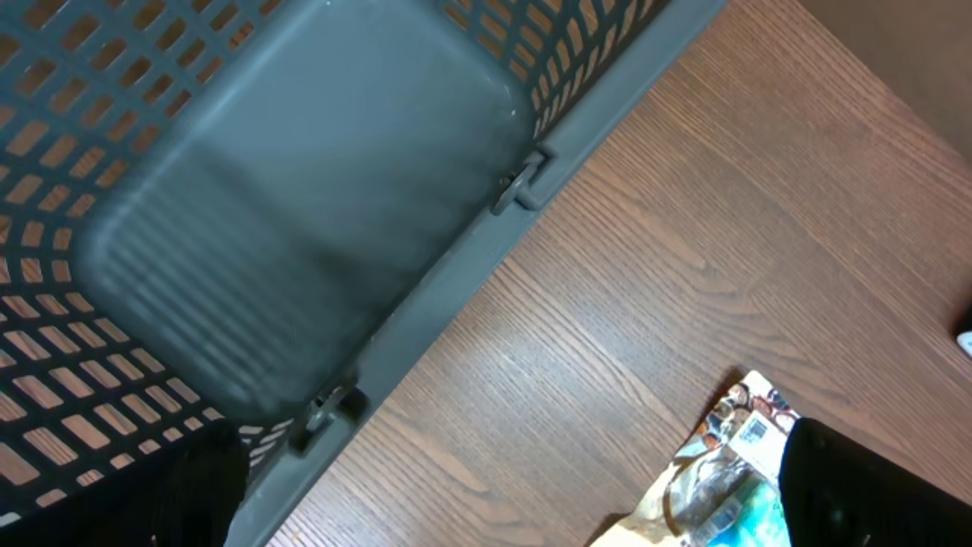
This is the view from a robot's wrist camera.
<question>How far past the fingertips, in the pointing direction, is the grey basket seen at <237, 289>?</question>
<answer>27.5 centimetres</answer>
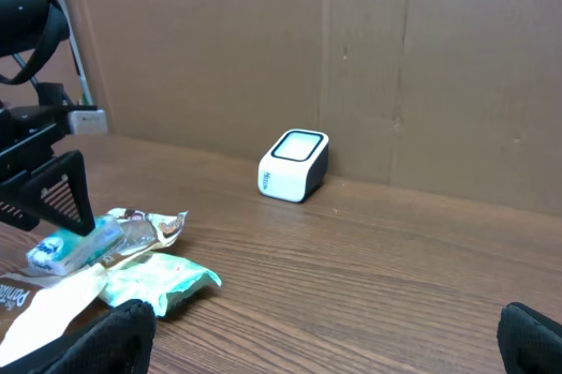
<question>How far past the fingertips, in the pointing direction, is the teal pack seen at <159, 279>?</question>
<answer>20.5 centimetres</answer>
